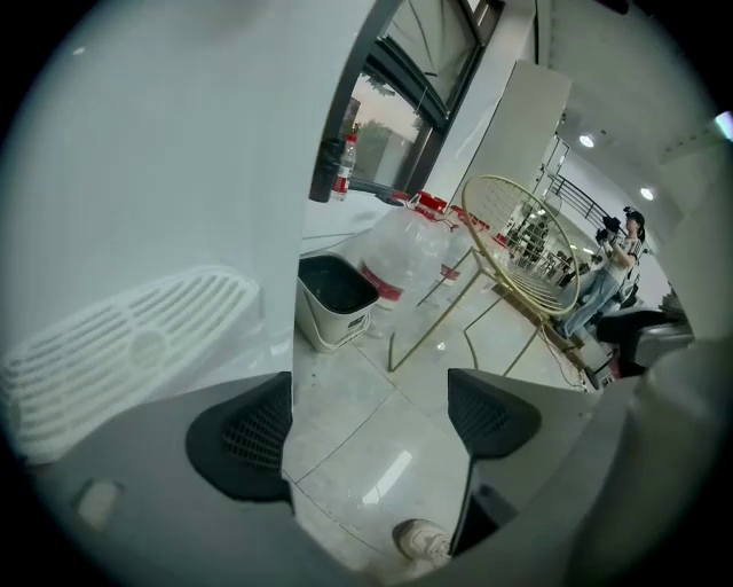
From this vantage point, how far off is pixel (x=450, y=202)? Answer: 115.2 centimeters.
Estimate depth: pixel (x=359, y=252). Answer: 62.2 centimeters.
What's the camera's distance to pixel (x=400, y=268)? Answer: 50.1 centimeters.
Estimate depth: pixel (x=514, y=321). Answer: 129.3 centimeters.
